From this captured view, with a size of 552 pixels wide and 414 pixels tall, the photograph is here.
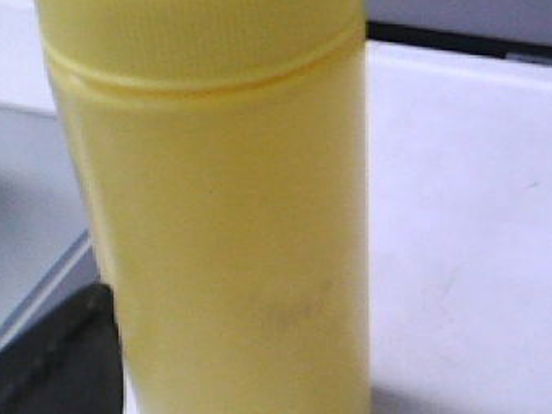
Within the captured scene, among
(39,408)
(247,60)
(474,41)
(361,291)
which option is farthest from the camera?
(474,41)

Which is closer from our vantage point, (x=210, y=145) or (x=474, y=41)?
(x=210, y=145)

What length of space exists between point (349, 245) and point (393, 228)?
0.142 m

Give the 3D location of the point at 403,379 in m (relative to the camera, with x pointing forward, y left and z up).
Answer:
(0.264, -0.041, -0.055)

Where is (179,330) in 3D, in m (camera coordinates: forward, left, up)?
(0.178, 0.020, -0.026)

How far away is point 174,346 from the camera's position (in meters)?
0.182

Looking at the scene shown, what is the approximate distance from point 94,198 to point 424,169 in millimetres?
210

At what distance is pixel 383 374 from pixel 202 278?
0.380 feet

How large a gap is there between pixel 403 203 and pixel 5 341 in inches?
6.29

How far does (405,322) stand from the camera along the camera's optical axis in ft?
0.928

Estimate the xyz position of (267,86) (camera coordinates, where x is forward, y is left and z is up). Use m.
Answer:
(0.144, 0.002, 0.022)

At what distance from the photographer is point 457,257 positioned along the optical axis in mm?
305

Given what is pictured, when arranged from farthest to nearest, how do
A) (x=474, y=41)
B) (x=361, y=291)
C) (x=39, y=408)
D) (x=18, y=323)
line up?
(x=474, y=41)
(x=18, y=323)
(x=361, y=291)
(x=39, y=408)

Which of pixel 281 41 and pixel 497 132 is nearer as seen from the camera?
pixel 281 41

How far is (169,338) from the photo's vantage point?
0.181 meters

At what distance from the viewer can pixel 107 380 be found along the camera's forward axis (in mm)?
108

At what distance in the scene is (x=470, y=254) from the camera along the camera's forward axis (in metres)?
0.305

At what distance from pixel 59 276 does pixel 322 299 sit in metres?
0.113

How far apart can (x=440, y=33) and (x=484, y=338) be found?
0.215 m

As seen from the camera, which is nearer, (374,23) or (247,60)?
(247,60)

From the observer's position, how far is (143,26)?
134 millimetres

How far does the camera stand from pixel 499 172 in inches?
13.45

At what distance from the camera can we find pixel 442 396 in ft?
0.845
